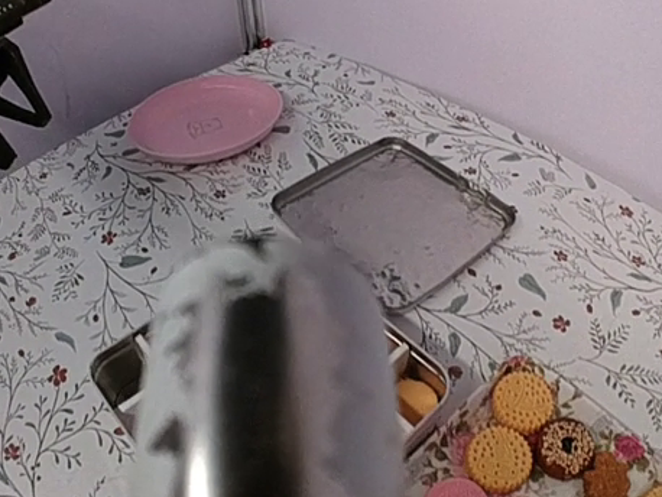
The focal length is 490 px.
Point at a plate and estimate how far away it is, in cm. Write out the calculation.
Position in the image: (203, 119)
Endpoints: (132, 137), (282, 100)
Span in pixels = √((282 - 132)² + (137 - 100)²) = 154 px
Physical span ≈ 19.5 cm
Distance = focal length × physical span / span in pixels = 490 × 19.5 / 154 = 62.0 cm
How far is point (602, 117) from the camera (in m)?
0.461
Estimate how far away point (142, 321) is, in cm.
41.2
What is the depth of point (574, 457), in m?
0.266
